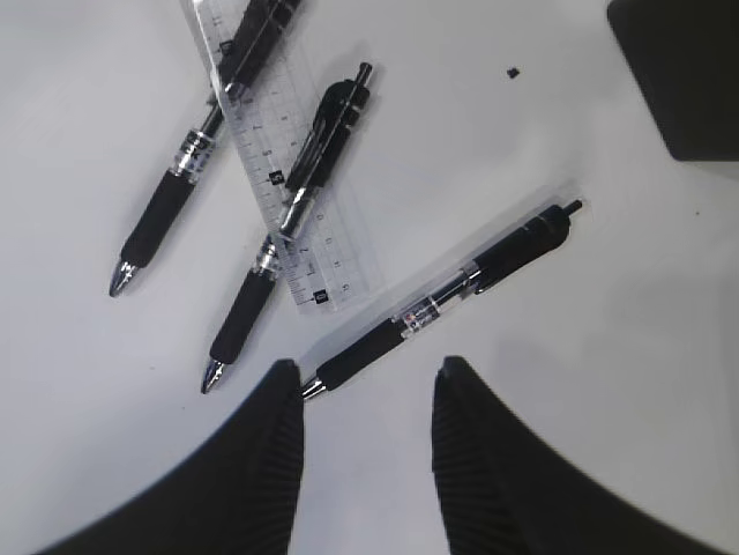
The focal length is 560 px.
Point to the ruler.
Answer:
(283, 163)

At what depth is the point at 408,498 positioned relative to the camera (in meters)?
0.26

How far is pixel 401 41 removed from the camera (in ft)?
0.75

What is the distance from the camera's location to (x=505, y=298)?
0.25 m

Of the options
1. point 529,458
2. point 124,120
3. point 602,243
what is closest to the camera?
point 529,458

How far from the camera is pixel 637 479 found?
0.27 m

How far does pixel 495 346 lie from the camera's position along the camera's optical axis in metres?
0.25

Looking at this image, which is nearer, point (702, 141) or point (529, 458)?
point (529, 458)

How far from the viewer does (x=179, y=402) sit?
0.783ft

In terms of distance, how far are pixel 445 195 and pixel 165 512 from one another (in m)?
0.19

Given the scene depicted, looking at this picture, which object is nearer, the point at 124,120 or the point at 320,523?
the point at 124,120

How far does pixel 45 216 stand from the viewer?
0.731ft

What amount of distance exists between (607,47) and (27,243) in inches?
9.72

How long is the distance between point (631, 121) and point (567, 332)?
0.309 ft

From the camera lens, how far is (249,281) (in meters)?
0.23

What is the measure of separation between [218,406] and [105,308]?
61 millimetres

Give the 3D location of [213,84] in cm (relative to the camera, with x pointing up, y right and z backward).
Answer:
(6.5, -6.1, -21.8)

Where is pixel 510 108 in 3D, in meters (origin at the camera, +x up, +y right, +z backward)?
(0.061, 0.058, -0.236)
